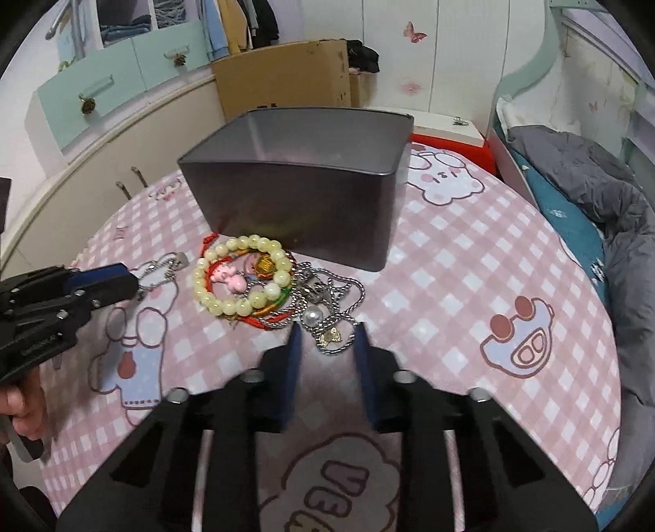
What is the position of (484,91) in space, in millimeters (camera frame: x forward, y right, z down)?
(945, 879, -978)

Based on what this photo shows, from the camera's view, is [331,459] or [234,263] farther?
[234,263]

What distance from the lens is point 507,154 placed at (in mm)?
871

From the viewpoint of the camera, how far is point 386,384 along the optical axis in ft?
0.25

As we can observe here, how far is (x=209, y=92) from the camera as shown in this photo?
71.8cm

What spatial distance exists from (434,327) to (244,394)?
0.10 meters

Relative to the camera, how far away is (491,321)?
122 mm

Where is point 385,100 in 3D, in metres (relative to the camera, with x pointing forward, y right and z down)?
(1.214, 0.341, -0.968)

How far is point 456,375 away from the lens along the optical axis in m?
0.11

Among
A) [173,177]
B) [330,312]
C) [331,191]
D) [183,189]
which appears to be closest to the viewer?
[331,191]

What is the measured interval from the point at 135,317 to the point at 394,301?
0.589 feet

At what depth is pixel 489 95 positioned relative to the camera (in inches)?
37.38

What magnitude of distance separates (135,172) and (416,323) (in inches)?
31.65

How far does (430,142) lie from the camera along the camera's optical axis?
1.03 metres

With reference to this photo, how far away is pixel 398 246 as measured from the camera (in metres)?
0.16

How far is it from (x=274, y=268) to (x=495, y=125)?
4.966 feet

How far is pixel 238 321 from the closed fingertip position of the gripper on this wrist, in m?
0.05

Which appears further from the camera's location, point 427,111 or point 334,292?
point 427,111

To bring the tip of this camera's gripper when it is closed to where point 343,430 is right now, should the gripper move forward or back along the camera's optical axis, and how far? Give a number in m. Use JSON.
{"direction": "back", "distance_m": 0.030}

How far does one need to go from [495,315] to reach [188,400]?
157 millimetres

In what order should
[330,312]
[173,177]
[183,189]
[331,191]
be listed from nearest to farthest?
[331,191]
[330,312]
[183,189]
[173,177]

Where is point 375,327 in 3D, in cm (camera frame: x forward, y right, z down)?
(13.0, 2.6, 3.2)

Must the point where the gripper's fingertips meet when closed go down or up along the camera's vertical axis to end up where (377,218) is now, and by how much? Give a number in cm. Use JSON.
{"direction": "up", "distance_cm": 6.0}

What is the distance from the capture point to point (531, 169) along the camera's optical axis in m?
0.72

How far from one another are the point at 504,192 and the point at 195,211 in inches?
11.46

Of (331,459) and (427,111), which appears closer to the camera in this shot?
(331,459)

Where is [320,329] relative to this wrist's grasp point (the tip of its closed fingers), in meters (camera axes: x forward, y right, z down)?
(0.002, -0.004, -0.003)
